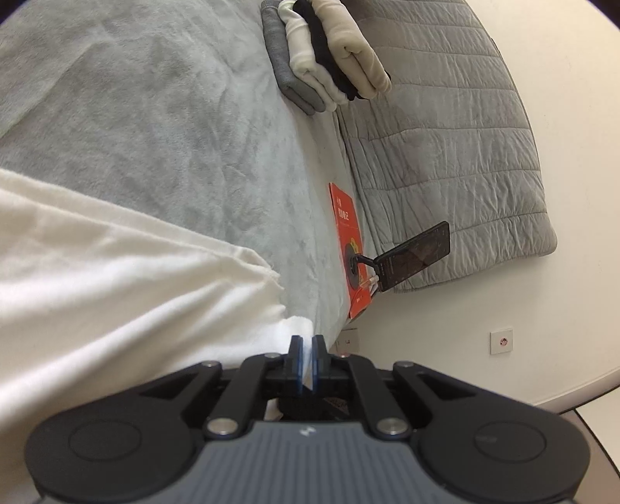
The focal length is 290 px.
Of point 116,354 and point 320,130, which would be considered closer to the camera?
point 116,354

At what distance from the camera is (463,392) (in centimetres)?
7.0

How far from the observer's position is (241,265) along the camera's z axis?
6.08 inches

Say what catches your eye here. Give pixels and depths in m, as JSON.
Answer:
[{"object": "white garment", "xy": [116, 278], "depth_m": 0.082}]

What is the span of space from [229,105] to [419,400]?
226 millimetres

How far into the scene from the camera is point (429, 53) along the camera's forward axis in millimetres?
637

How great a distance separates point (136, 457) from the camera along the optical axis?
4.4cm

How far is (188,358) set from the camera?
10.3 centimetres

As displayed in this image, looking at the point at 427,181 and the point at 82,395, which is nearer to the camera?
the point at 82,395

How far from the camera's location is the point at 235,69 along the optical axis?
8.80 inches

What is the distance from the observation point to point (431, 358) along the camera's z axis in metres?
0.903

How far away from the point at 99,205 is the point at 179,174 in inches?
2.27

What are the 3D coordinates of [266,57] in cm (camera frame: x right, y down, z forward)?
(-5.8, -30.5, 32.4)

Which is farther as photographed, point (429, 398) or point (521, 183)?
point (521, 183)

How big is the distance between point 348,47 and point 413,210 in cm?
45.0

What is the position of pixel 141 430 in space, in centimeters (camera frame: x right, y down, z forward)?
(-3.9, 3.7, 5.3)

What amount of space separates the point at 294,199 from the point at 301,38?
0.272 metres

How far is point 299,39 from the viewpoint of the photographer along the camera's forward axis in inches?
12.82
